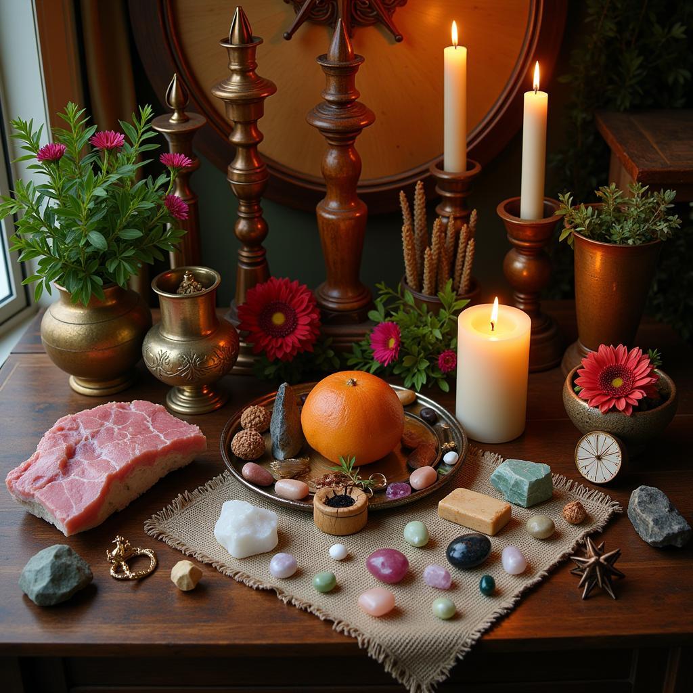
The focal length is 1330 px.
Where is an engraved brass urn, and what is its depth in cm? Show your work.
Pixel: (191, 342)
Endpoints: (185, 266), (196, 412)
Size in the image = sqrt((196 - 185)^2 + (412 - 266)^2) = 146 px
True size ≈ 12.9 cm
Depth = focal length * true size / size in the image = 1330 * 12.9 / 146 = 117.5 cm
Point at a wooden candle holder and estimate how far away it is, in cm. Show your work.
Pixel: (340, 191)
Endpoints: (340, 19), (343, 340)
Size in the image = sqrt((343 - 340)^2 + (340 - 19)^2) = 321 px
True size ≈ 30.0 cm
Depth = focal length * true size / size in the image = 1330 * 30.0 / 321 = 124.3 cm
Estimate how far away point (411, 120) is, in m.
1.393
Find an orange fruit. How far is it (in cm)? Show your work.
Pixel: (352, 417)
Endpoints: (300, 411), (403, 422)
Size in the image = sqrt((403 - 300)^2 + (422 - 411)^2) = 104 px
True size ≈ 8.5 cm
Depth = focal length * true size / size in the image = 1330 * 8.5 / 104 = 108.7 cm
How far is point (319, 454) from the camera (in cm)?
114.2
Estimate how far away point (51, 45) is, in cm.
131.1
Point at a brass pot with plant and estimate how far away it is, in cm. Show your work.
Pixel: (613, 262)
Endpoints: (573, 367), (634, 183)
Size in the image = sqrt((634 - 573)^2 + (367 - 183)^2) = 194 px
True size ≈ 17.2 cm
Depth = focal length * true size / size in the image = 1330 * 17.2 / 194 = 117.9 cm
